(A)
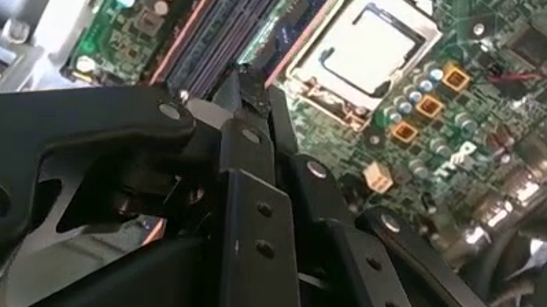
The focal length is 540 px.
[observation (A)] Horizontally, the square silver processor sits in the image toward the right.
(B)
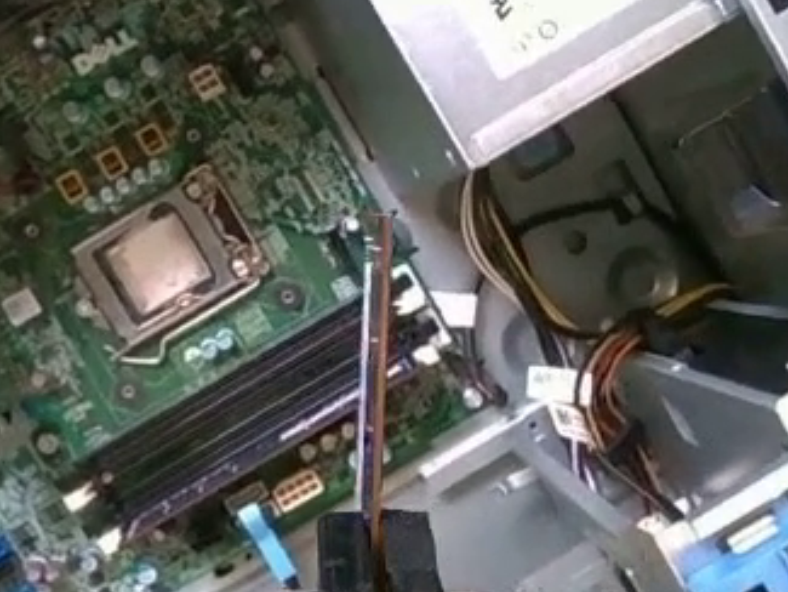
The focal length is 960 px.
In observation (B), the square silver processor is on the left.
